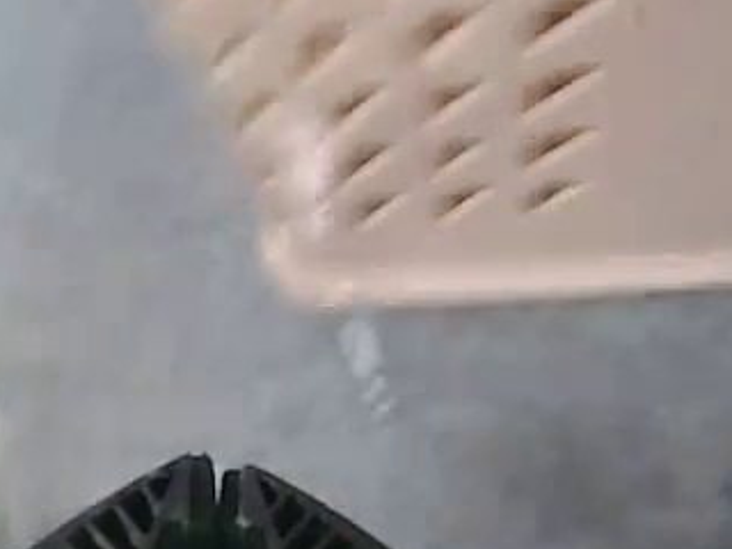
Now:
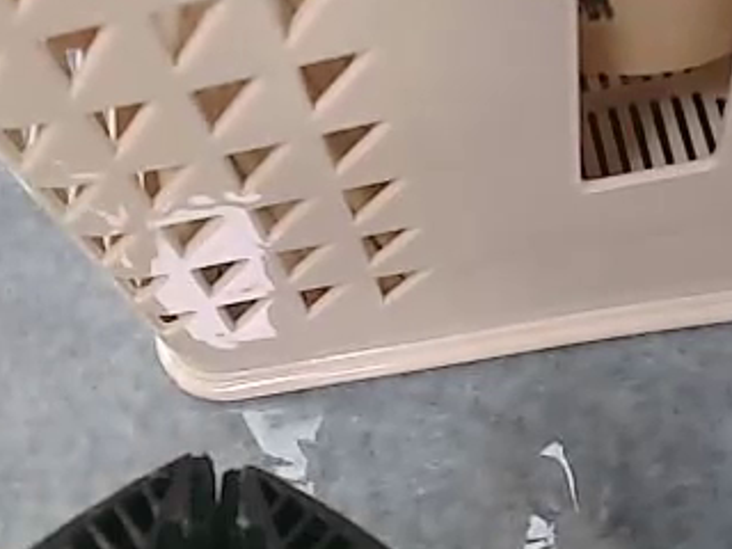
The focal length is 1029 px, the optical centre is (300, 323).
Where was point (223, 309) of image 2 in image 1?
[353, 204]
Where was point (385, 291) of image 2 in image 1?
[534, 203]
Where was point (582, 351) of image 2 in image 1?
[727, 297]
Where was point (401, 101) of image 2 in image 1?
out of view
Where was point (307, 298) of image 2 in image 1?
[446, 202]
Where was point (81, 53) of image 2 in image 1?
out of view
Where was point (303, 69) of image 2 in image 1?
out of view
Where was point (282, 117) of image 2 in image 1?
out of view
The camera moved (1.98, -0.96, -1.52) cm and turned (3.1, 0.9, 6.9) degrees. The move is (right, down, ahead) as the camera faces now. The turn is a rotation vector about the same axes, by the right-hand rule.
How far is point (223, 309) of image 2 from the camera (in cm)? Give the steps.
In image 1: (353, 204)
Lens distortion: small
Without the rotation = (353, 204) rotated by (-3.1, -0.9, -6.9) degrees = (325, 256)
Parallax in x = 325 - 223 = 102 px
Pixels from centre = 325 - 300 = 25 px
Depth = (focal length * move right - pixels from centre * move ahead) / parallax = (1029 * 1.98 - 25 * (-1.52)) / 102 = (2037.42 - (-38)) / 102 = 2075.42 / 102 = 20.3 cm
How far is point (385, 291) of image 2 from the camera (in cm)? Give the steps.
In image 1: (534, 203)
Lens distortion: small
Without the rotation = (534, 203) rotated by (-3.1, -0.9, -6.9) degrees = (503, 233)
Parallax in x = 503 - 385 = 118 px
Pixels from centre = 503 - 300 = 203 px
Depth = (focal length * move right - pixels from centre * move ahead) / parallax = (1029 * 1.98 - 203 * (-1.52)) / 118 = (2037.42 - (-308.56)) / 118 = 2345.98 / 118 = 19.9 cm
